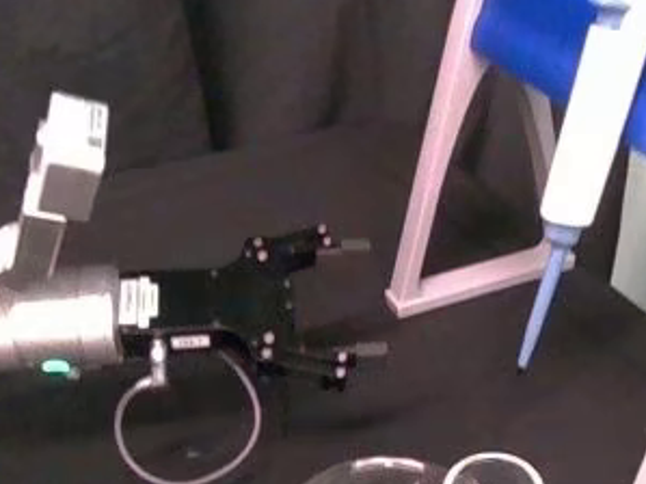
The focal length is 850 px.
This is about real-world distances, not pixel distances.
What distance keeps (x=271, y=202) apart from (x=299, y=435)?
32.0 cm

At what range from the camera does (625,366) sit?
0.588m

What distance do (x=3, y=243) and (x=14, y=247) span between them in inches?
0.47

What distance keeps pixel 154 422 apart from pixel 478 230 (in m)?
0.340

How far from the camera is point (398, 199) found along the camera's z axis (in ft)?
2.690

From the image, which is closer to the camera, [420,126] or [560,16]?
[560,16]

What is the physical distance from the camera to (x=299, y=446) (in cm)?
54.9

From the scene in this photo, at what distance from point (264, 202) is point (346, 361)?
371 millimetres

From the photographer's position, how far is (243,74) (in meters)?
0.904

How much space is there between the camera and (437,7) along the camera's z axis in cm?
90.9

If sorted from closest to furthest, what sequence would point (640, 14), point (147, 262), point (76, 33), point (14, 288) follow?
point (640, 14) → point (14, 288) → point (147, 262) → point (76, 33)

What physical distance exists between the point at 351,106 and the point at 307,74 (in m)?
0.064

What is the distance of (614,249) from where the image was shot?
1075 millimetres

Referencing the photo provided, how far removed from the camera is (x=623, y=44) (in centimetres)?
40.5

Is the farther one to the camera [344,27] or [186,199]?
[344,27]

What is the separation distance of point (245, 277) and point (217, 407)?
0.396 ft

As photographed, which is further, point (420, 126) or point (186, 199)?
point (420, 126)

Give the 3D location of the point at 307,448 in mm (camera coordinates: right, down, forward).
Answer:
(-9, 134, 547)

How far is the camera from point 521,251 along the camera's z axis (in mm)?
707

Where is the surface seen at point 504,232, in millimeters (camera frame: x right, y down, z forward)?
(164, -9, 756)

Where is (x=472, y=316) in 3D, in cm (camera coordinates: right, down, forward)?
(11.6, 5.8, 65.4)

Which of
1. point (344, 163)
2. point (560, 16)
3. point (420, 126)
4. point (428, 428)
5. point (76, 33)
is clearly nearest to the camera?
point (560, 16)

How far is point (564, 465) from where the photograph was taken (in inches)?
20.32
